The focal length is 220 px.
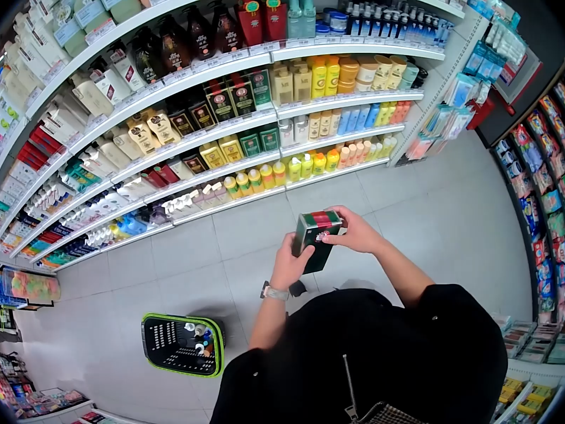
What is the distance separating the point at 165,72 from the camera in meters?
0.540

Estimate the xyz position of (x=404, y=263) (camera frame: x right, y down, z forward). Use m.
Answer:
(0.265, 0.110, 0.408)

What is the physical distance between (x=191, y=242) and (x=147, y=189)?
1.917 feet

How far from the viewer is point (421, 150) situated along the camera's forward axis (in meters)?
1.288

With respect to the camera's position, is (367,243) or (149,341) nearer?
(367,243)

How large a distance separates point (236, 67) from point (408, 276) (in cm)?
77.4

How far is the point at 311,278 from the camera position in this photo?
53.74 inches

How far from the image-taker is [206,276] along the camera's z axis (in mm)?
1448

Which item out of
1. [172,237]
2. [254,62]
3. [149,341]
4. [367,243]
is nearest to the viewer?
[367,243]

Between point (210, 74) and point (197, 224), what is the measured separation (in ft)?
3.779

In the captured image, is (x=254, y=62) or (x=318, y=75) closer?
(x=254, y=62)

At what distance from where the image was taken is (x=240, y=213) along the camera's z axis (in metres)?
1.555

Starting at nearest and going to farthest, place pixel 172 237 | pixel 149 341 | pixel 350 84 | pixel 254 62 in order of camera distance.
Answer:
pixel 254 62 → pixel 350 84 → pixel 149 341 → pixel 172 237

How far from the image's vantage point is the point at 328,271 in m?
1.419

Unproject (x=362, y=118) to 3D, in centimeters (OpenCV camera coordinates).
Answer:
(45.1, -52.6, 108.6)

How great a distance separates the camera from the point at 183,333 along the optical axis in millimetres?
1191

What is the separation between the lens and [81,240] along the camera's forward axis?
1.184 m

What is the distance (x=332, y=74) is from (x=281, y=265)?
0.771 m

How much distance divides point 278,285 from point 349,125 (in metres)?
1.016

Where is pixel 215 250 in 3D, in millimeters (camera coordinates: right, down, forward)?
(-482, 276, 1501)

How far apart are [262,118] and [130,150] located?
604mm

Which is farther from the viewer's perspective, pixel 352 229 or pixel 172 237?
pixel 172 237

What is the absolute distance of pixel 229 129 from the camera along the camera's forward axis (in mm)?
872
